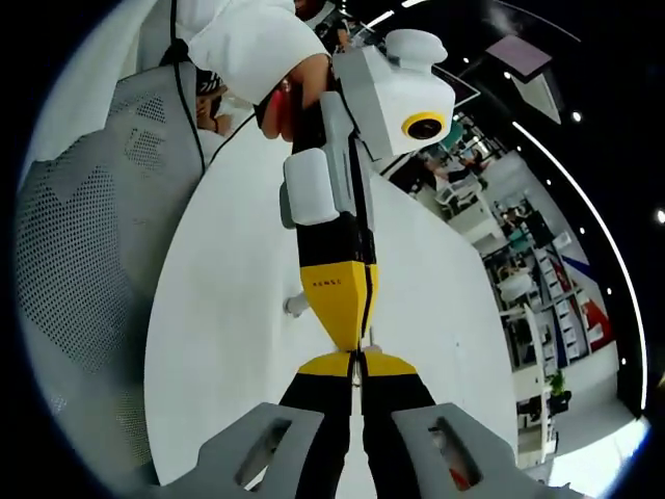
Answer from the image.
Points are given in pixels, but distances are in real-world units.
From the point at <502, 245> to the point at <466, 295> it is 359.6 cm.
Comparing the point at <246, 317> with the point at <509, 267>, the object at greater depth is the point at <509, 267>.
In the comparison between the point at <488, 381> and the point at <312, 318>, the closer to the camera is the point at <312, 318>.
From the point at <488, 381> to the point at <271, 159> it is 83.3 cm.
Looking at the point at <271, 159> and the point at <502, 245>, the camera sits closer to the point at <271, 159>.
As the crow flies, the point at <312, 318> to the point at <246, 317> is 8.4 cm.
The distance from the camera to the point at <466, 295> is 63.3 cm.
